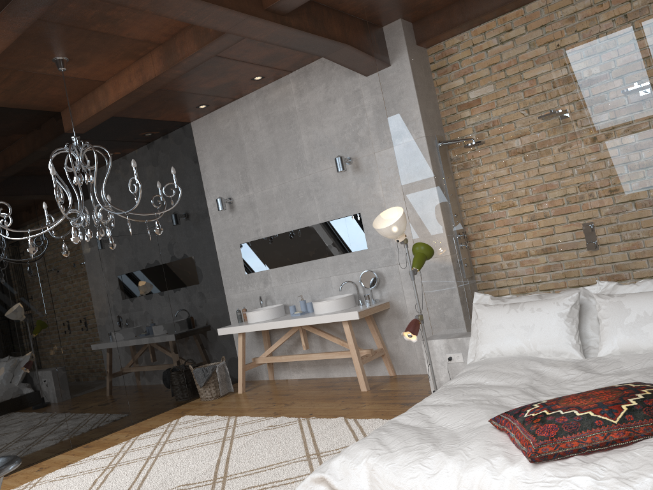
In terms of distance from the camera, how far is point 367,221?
5757mm

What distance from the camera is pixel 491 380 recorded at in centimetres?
333

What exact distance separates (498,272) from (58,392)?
4.20 m

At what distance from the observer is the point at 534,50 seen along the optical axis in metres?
3.99

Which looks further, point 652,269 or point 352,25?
point 352,25

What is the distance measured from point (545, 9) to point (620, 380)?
2558 mm

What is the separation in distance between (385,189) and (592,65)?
227 centimetres

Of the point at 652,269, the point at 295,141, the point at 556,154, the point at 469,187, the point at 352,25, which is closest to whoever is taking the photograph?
the point at 652,269

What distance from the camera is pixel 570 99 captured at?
3.88m

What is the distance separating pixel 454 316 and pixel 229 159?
11.8 ft

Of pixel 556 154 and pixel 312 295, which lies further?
pixel 312 295

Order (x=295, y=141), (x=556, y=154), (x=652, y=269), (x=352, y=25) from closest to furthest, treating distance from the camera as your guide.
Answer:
(x=652, y=269), (x=556, y=154), (x=352, y=25), (x=295, y=141)

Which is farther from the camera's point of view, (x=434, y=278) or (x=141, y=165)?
(x=141, y=165)

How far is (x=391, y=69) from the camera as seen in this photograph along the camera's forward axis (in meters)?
4.70

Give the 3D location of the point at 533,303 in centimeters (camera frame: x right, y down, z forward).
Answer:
(135, 38, 369)

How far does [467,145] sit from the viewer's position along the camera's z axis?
14.3 feet

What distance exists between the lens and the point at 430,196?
461 centimetres

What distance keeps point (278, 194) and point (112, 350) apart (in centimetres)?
245

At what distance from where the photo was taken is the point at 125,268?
20.3 feet

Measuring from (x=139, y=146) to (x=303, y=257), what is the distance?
2335 millimetres

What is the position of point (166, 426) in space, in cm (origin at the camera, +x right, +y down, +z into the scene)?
(-156, 177, 551)

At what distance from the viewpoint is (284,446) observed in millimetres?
4143

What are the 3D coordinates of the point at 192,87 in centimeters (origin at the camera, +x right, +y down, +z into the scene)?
(-141, -167, 599)
